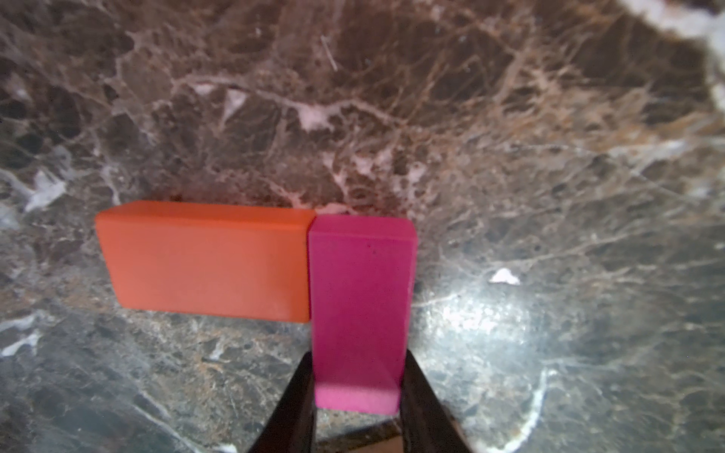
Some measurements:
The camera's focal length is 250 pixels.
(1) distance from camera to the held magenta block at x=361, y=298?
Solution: The depth is 7.0 cm.
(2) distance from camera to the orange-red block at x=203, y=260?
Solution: The depth is 7.1 cm.
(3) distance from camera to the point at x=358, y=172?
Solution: The depth is 7.5 cm.
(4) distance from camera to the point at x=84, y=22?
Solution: The depth is 6.8 cm.
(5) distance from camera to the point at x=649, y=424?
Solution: The depth is 9.6 cm.
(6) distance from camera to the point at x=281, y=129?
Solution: The depth is 7.3 cm.
